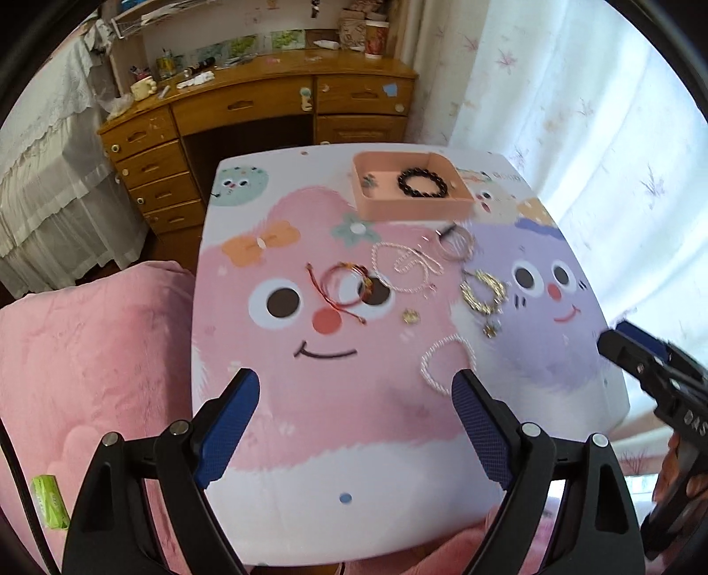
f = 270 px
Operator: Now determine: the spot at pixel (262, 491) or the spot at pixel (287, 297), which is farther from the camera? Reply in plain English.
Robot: The spot at pixel (287, 297) is further.
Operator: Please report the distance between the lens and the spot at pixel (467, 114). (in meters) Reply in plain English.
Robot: Close to 0.520 m.
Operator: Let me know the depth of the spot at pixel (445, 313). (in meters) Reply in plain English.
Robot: The spot at pixel (445, 313) sits about 0.329 m away.
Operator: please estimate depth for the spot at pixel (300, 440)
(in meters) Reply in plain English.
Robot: About 0.252 m from the camera.
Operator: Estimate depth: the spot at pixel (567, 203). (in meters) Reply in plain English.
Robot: The spot at pixel (567, 203) sits about 0.397 m away.
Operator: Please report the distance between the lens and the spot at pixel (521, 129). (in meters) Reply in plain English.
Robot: Maybe 0.457 m.
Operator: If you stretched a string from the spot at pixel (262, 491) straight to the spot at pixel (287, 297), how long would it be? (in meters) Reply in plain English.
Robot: Approximately 0.229 m.
